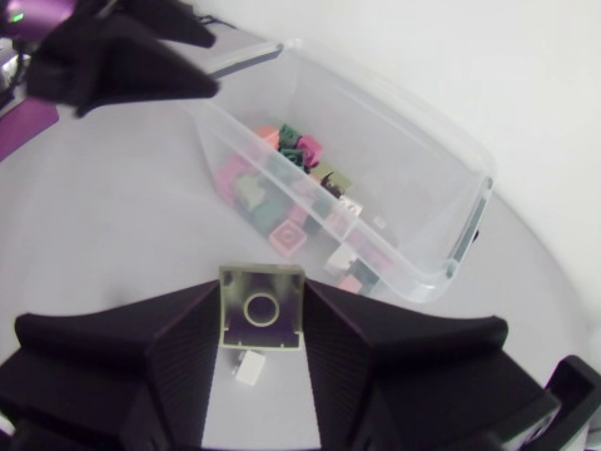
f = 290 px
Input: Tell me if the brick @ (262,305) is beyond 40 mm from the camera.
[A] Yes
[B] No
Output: A
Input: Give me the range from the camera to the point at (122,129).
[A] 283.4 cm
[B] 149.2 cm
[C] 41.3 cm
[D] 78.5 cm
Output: C
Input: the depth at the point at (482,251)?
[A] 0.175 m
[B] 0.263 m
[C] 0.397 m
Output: C
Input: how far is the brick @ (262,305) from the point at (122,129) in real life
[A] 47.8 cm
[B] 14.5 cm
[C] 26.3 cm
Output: A
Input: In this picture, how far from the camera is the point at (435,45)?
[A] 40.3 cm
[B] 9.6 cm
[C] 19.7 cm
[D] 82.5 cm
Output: A
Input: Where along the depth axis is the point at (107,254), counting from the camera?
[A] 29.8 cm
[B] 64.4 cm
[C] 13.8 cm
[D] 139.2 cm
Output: A
